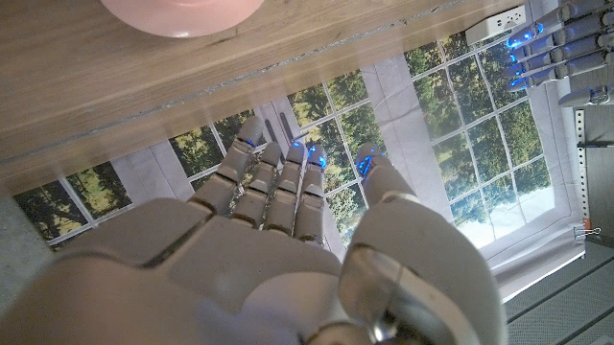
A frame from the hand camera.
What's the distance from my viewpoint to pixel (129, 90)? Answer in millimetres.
237 mm
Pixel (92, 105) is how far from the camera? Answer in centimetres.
23.8 cm
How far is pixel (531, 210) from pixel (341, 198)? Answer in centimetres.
69.5 cm
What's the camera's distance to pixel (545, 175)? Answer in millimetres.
754 mm
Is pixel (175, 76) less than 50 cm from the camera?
Yes
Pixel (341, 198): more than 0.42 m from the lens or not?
Yes
